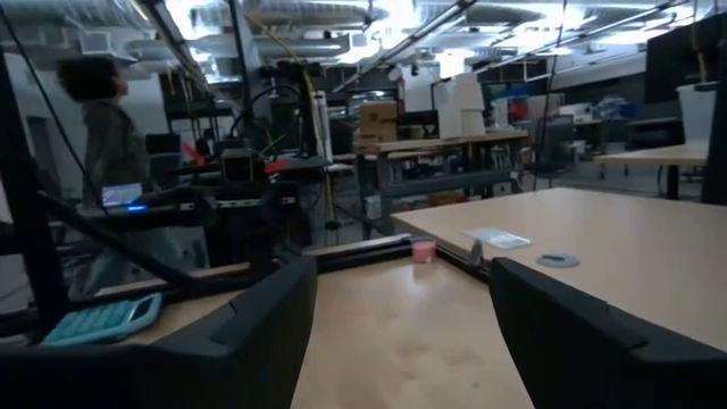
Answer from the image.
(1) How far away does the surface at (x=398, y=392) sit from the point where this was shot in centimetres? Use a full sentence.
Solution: The surface at (x=398, y=392) lies at roughly 39 cm from the camera.
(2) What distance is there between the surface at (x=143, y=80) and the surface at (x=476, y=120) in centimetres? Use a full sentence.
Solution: A straight line from the surface at (x=143, y=80) to the surface at (x=476, y=120) would be 465 cm long.
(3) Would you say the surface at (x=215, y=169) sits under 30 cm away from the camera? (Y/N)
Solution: N
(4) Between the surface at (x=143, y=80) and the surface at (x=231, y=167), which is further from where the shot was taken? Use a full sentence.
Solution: As for the surface at (x=231, y=167) and the surface at (x=143, y=80), the farther away is the surface at (x=143, y=80).
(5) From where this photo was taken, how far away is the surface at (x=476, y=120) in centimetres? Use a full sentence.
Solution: The depth of the surface at (x=476, y=120) is 243 cm.
